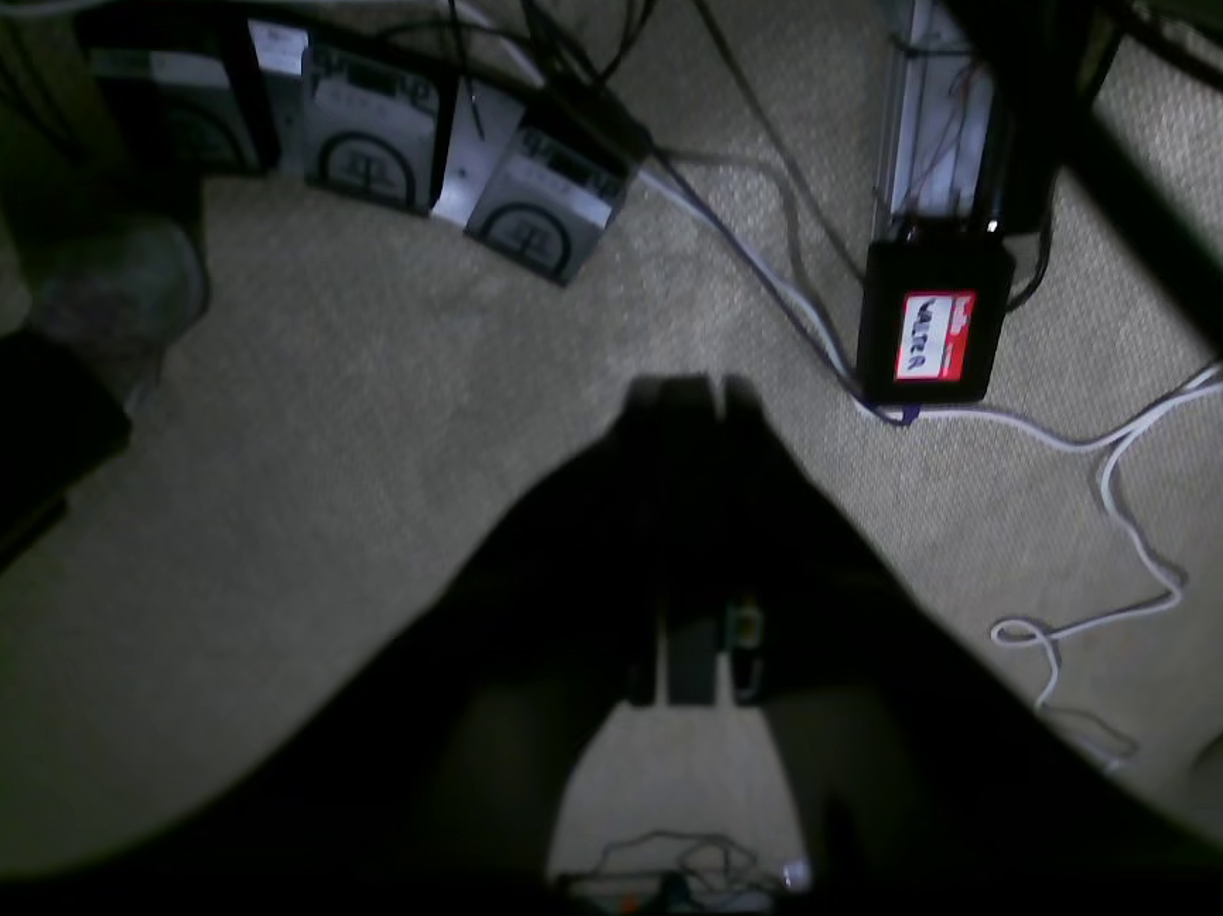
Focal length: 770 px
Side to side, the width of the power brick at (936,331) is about 10.5 centimetres.
